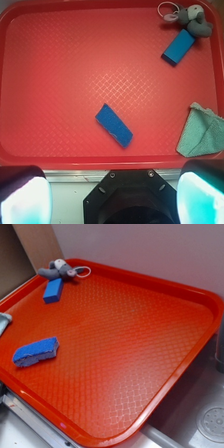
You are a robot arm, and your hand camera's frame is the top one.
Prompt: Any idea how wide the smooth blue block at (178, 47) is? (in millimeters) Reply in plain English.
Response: The smooth blue block at (178, 47) is approximately 33 mm in width.

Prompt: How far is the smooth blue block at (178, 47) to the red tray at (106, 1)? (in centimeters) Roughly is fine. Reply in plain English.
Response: A string stretched from the smooth blue block at (178, 47) to the red tray at (106, 1) would measure 16 cm.

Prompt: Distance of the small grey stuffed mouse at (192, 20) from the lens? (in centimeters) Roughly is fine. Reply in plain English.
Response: In this image, the depth of the small grey stuffed mouse at (192, 20) is roughly 30 cm.

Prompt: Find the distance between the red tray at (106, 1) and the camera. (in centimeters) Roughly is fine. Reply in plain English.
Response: Seen from the camera, the red tray at (106, 1) lies at a depth of 32 cm.

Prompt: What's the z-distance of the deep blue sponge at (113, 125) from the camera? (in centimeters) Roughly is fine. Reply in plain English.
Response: Relative to the camera, the deep blue sponge at (113, 125) sits at a depth of 29 cm.

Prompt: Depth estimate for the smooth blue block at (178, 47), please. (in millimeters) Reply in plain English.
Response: The smooth blue block at (178, 47) appears at a camera distance of 310 mm.

